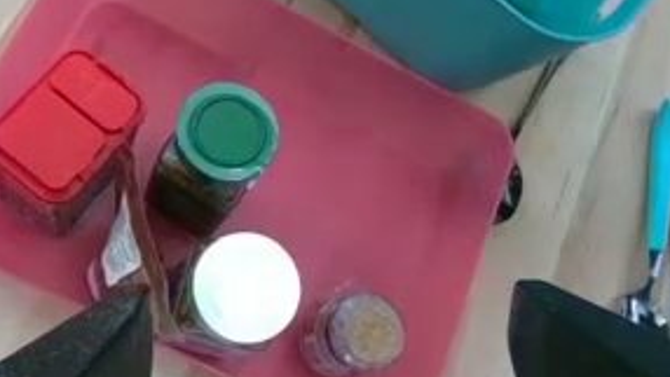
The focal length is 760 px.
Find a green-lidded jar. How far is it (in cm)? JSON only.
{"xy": [216, 158], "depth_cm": 31.6}
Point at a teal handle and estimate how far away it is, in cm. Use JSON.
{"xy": [668, 134], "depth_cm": 50.7}
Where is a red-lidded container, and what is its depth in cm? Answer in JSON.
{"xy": [59, 136], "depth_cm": 32.7}
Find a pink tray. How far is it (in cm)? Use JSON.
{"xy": [378, 193], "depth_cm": 45.1}
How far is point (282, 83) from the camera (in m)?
0.448
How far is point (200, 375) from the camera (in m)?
0.396
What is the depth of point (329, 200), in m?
0.441
